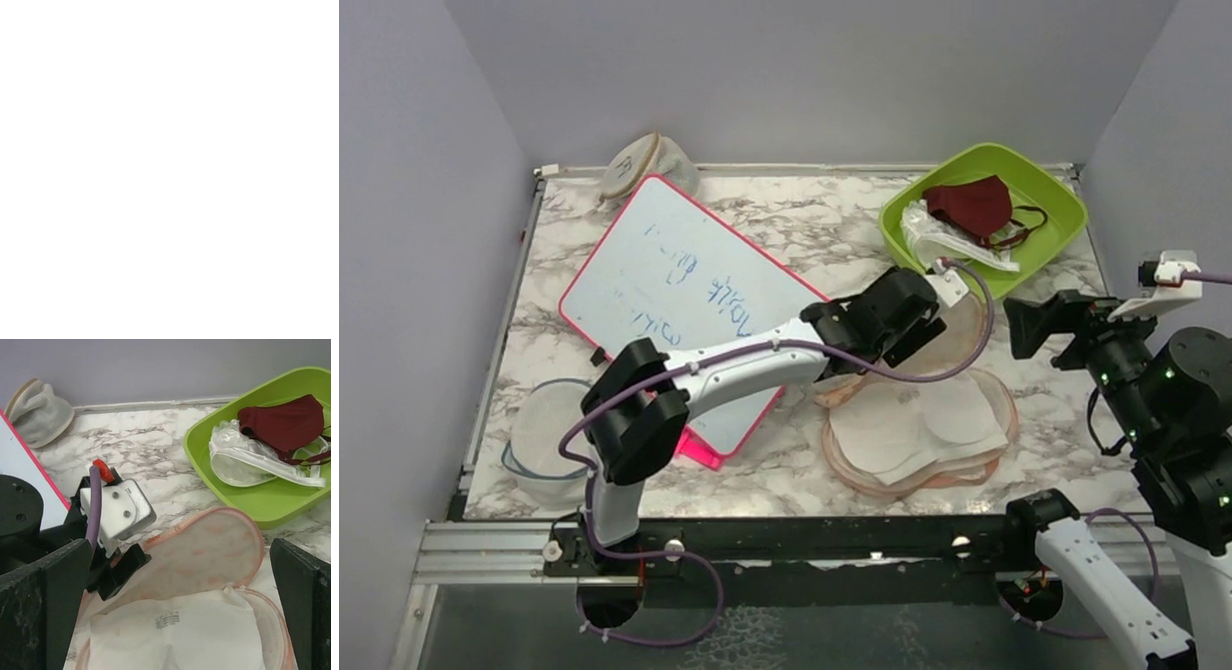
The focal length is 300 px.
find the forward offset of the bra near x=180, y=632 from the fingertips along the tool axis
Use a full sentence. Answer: The axial distance from the jaws to the bra near x=180, y=632 is 52 mm.
